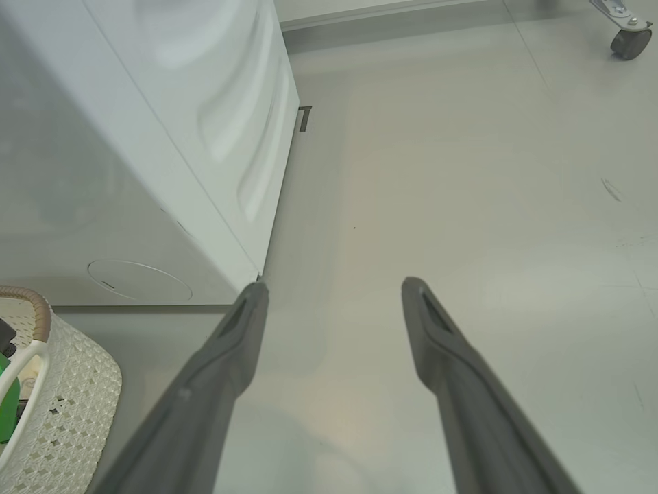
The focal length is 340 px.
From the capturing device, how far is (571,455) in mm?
288

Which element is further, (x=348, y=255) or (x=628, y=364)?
(x=348, y=255)

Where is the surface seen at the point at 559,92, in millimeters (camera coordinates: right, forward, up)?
(397, 566, 266)

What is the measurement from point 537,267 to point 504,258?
0.038m

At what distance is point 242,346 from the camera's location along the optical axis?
0.085 meters

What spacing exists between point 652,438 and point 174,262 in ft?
1.530

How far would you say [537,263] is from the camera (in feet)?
1.306

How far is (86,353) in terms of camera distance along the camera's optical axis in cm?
34.8

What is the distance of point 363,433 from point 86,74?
359 mm

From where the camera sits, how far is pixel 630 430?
28.9 cm

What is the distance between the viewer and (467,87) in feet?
2.027

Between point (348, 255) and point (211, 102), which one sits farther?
point (348, 255)

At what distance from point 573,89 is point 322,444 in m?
0.672

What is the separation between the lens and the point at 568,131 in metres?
0.511

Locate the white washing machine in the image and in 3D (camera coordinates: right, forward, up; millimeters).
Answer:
(185, 123), at (-121, 286, 103)

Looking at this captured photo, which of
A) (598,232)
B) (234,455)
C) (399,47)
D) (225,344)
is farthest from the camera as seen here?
(399,47)

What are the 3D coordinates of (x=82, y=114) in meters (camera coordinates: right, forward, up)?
(-0.142, 0.194, 0.076)

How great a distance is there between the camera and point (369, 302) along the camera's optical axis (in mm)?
409
